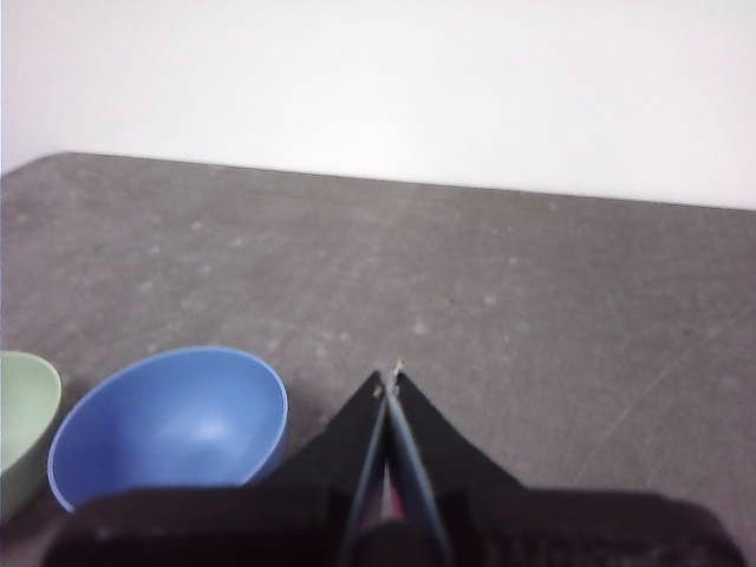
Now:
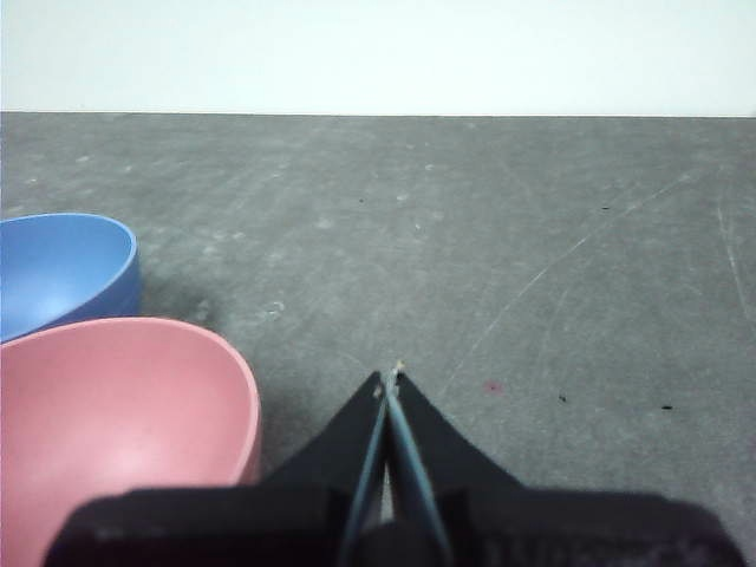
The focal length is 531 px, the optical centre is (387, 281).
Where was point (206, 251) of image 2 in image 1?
[318, 353]
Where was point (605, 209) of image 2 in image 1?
[686, 334]
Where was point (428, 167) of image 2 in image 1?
[512, 260]
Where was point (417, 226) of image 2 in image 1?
[506, 339]
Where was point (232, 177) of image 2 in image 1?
[332, 261]
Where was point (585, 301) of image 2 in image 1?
[666, 452]
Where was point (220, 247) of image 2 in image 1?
[330, 350]
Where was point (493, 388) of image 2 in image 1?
hidden
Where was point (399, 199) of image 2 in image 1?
[488, 301]
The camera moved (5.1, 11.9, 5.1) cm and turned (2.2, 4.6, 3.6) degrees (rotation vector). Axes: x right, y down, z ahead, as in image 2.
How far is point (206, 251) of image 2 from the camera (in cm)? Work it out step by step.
Same point in image 1: (318, 353)
Lens distortion: small
Corrected for the turn = (318, 353) rotated by (-2.2, -4.6, -3.6) degrees = (279, 381)
Parallax in y = 381 − 251 = 130 px
Pixels from centre = 381 − 281 = 100 px
Depth = (focal length × move down − pixels from centre × move ahead) / parallax = (531 × 11.9 − 100 × 5.1) / 130 = (6318.9 − 510) / 130 = 5808.9 / 130 = 44.7 cm
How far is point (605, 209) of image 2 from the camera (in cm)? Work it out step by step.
Same point in image 1: (686, 334)
Lens distortion: small
Corrected for the turn = (686, 334) rotated by (-2.2, -4.6, -3.6) degrees = (636, 335)
Parallax in y = 335 − 209 = 126 px
Pixels from centre = 335 − 281 = 54 px
Depth = (focal length × move down − pixels from centre × move ahead) / parallax = (531 × 11.9 − 54 × 5.1) / 126 = (6318.9 − 275.4) / 126 = 6043.5 / 126 = 48.0 cm
